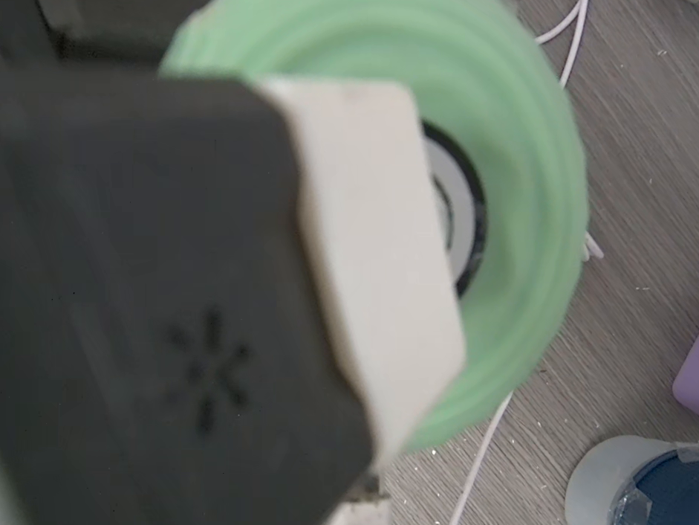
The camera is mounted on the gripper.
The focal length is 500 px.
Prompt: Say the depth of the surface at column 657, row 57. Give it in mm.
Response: 324 millimetres.

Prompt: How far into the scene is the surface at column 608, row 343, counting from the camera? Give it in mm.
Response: 302 millimetres.

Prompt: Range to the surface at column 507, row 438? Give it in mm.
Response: 293 millimetres.

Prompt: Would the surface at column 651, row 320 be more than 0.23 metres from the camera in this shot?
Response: Yes.

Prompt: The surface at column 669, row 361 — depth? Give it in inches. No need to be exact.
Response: 12 inches.

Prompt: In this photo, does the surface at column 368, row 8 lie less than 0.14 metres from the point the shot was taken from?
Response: Yes.

